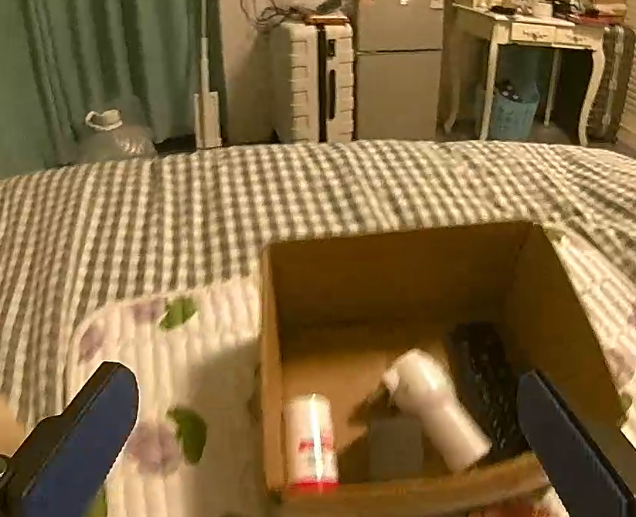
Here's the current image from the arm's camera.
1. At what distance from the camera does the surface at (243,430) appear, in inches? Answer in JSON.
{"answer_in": 13.6}
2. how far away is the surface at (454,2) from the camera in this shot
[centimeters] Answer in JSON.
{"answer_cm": 204.4}
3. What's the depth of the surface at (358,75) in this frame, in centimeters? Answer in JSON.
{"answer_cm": 189.2}
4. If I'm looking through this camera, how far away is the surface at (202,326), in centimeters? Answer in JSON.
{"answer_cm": 41.7}
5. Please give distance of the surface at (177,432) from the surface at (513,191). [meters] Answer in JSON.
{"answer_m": 0.494}
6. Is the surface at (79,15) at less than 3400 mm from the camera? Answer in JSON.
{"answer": true}
